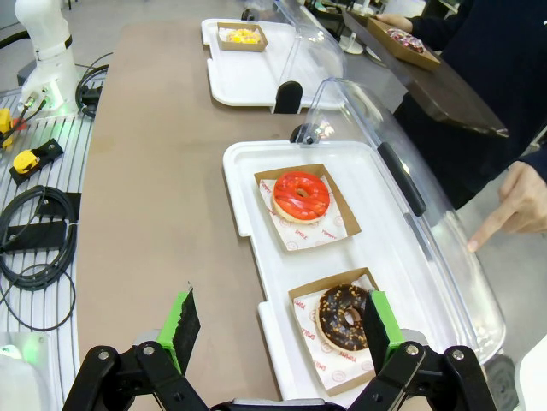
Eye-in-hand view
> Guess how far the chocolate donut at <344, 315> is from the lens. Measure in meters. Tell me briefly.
Roughly 0.377 metres.
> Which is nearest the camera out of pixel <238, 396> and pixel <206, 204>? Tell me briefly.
pixel <238, 396>
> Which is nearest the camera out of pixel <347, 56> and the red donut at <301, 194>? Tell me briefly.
The red donut at <301, 194> is closer to the camera.
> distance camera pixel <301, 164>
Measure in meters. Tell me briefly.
Around 0.538 metres.
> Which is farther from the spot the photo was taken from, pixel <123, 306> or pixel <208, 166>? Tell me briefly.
Pixel <208, 166>, by depth.
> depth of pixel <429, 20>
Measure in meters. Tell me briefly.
Roughly 0.626 metres.
